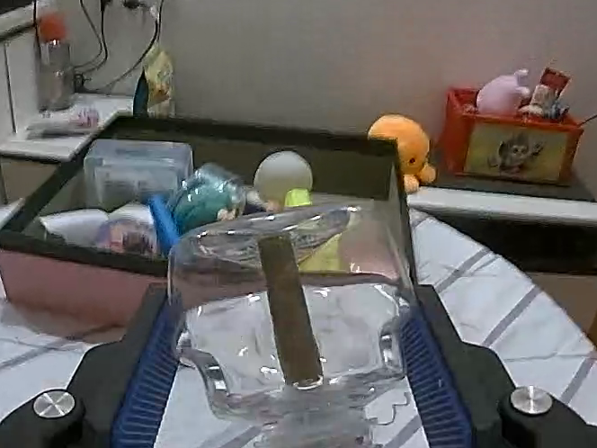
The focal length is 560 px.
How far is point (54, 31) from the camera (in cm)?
133.9
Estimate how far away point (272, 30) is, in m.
1.414
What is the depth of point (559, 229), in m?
1.171
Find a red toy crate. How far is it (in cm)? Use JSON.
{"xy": [530, 149], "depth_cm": 124.7}
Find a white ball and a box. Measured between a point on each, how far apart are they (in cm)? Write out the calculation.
White ball: at (280, 170), depth: about 42.4 cm
Box: at (91, 288), depth: about 33.5 cm
Gap in the image plane: about 14.2 cm
Depth gap = 42.4 - 33.5 = 8.9 cm
Total distance = sqrt(gap in the image plane^2 + depth gap^2) = sqrt(14.2^2 + 8.9^2) = 16.8 cm
